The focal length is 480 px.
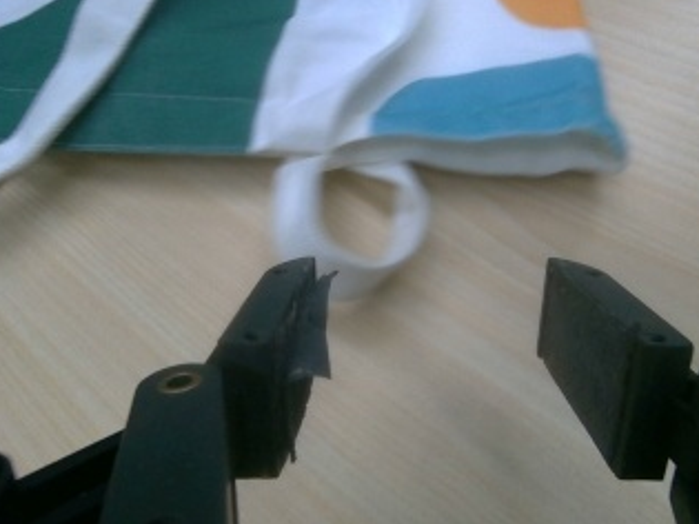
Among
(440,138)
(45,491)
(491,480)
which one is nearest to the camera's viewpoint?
(45,491)

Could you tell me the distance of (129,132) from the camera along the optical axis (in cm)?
22.7

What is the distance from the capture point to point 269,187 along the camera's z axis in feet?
0.681

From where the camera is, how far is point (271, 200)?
0.204 m

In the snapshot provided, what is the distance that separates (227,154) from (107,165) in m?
0.058

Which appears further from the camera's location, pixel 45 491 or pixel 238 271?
pixel 238 271

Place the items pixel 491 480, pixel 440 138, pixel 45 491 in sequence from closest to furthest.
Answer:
pixel 45 491, pixel 491 480, pixel 440 138

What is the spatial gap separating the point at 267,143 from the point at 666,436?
0.581ft

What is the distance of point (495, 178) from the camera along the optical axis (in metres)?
0.197

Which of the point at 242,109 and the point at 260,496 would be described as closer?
the point at 260,496

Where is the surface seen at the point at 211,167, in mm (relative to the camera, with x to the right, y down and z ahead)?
(-60, -42, 217)

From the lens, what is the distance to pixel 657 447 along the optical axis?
7.0 cm

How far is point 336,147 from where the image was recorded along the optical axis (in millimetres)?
200

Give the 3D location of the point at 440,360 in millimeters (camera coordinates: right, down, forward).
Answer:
(31, 33, 160)

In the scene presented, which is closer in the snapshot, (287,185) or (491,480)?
(491,480)

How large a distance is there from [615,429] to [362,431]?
9.3 centimetres

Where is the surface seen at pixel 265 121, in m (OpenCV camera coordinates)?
(-0.036, -0.062, 0.213)

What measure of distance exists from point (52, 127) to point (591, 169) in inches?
9.40

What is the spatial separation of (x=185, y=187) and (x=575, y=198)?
0.164 m

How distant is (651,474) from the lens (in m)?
0.071

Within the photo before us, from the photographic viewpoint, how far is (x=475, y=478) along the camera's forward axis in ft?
0.458

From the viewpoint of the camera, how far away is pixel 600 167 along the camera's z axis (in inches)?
7.22

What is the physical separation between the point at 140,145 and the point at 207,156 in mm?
30
